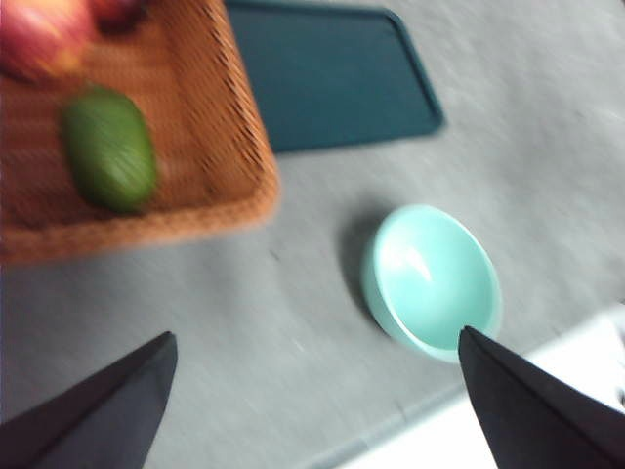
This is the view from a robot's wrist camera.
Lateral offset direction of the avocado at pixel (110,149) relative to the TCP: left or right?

left

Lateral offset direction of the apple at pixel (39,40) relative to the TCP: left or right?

left

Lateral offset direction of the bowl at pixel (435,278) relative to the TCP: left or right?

right

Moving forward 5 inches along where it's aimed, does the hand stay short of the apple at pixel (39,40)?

Yes.

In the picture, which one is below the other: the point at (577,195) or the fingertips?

The fingertips.

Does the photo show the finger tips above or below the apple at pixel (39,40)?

Below.

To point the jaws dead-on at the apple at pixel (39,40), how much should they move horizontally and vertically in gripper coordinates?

6.6 inches to the left, then 3.4 inches up.

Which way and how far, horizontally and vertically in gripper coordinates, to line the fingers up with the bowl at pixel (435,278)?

4.2 inches to the right, then 4.4 inches down.

